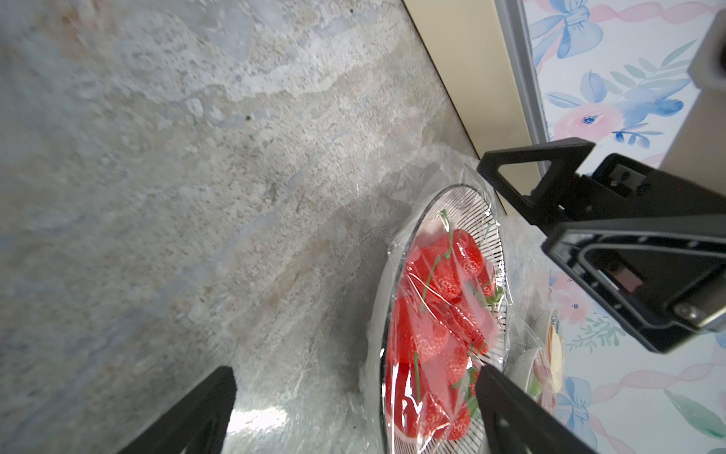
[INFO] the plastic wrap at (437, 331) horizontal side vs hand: Right
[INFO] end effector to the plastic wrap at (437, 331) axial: 5.5 centimeters
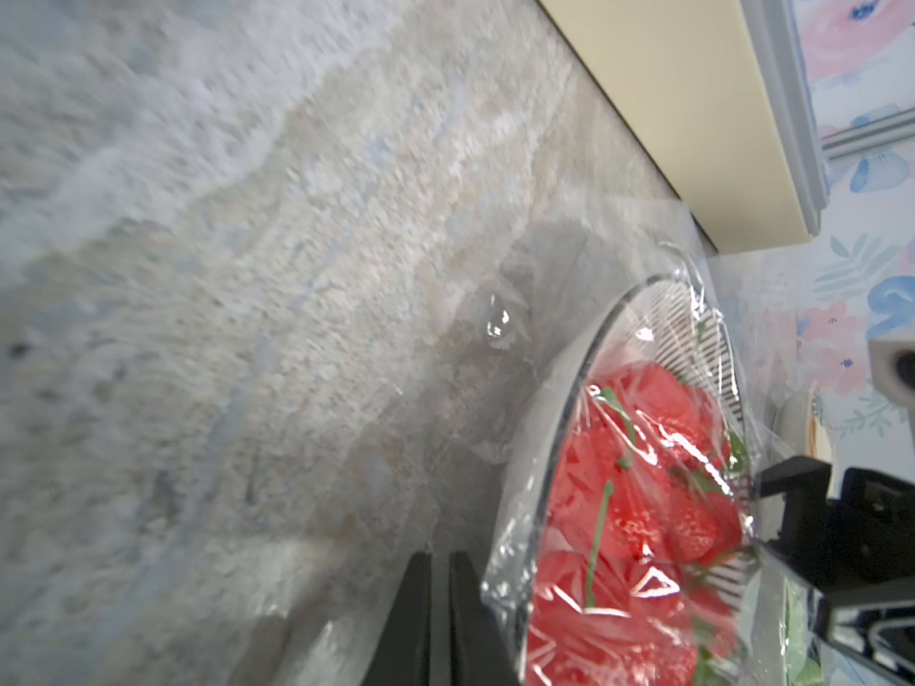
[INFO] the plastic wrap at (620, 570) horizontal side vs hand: Right
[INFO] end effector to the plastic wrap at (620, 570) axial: 1.8 centimeters
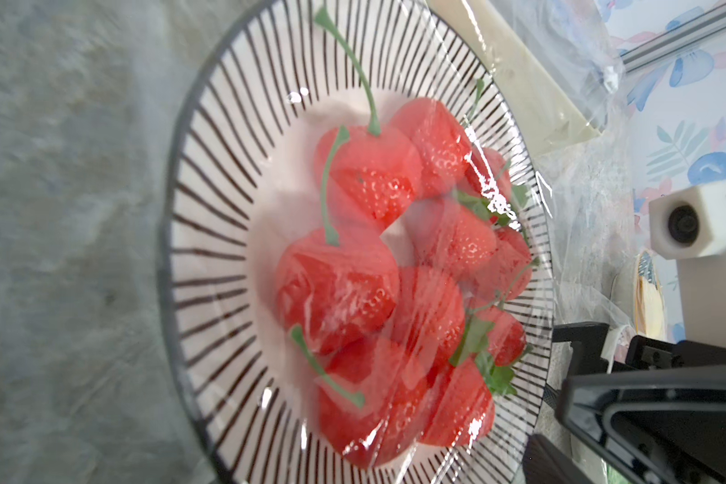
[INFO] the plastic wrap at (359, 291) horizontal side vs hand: Left
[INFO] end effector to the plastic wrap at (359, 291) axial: 2.3 centimeters
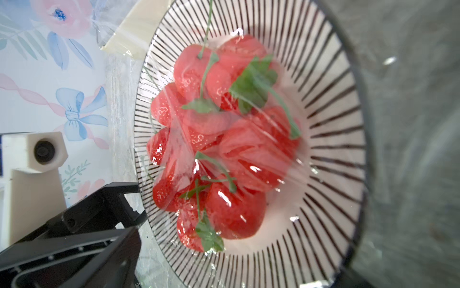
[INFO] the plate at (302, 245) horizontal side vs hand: Right
